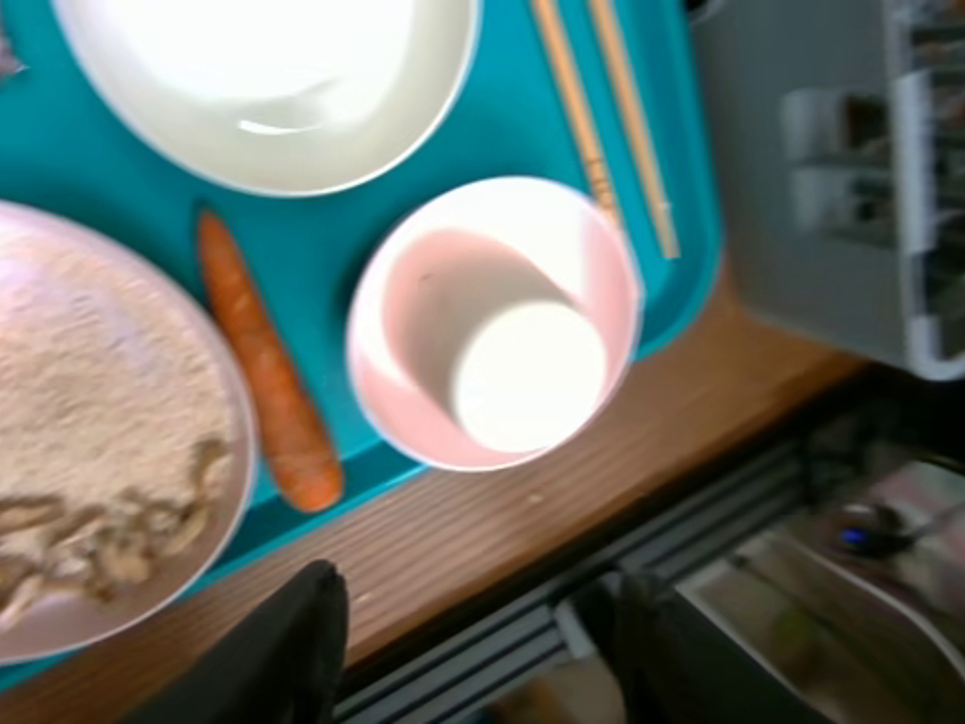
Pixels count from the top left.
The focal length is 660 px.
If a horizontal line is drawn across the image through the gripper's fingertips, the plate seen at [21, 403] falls above it.
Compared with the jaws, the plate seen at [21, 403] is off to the left.
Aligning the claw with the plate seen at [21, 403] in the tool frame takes 16.9 cm to the left and 4.5 cm down.
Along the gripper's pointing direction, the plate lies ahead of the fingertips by 13.5 cm.
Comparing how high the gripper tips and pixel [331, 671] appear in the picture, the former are higher.
